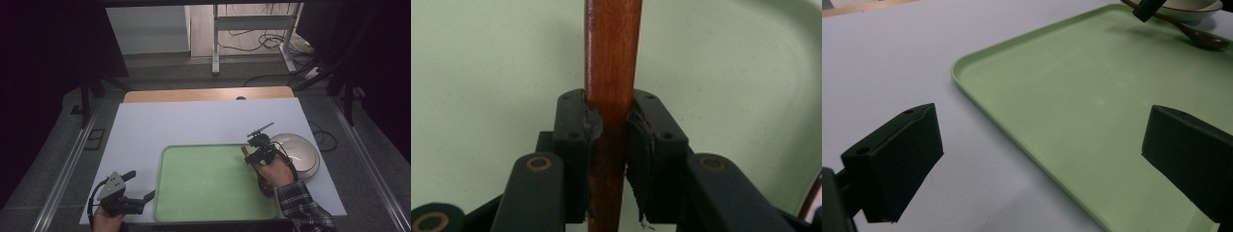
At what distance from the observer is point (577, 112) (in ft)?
0.284

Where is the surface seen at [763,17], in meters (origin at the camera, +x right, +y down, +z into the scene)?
(0.059, -0.040, 0.129)

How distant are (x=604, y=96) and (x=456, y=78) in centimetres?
8.6

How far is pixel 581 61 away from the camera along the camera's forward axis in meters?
0.133

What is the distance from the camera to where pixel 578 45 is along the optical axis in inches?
5.23

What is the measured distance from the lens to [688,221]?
75mm

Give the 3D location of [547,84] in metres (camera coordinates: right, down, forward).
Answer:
(-0.030, -0.014, 0.133)

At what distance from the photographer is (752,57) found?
0.425 feet

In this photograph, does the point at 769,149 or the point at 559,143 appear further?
the point at 769,149

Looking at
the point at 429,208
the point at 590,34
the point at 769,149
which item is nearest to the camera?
the point at 429,208

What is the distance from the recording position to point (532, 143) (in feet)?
0.435

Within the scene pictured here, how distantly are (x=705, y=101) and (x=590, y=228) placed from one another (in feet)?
0.223

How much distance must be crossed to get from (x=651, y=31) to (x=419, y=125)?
0.374 ft

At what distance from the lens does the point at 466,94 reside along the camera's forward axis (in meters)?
0.134

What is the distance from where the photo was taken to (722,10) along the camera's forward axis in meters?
0.130

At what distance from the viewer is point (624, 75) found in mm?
84

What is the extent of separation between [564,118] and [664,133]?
0.087 ft

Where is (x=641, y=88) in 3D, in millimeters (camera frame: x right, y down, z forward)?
(10, -12, 131)

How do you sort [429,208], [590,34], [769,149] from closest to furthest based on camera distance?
[429,208] < [590,34] < [769,149]

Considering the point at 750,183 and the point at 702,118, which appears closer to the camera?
the point at 750,183

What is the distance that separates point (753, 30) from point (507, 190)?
0.114 metres

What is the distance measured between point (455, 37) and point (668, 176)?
11.7cm

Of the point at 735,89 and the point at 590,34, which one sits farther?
the point at 735,89
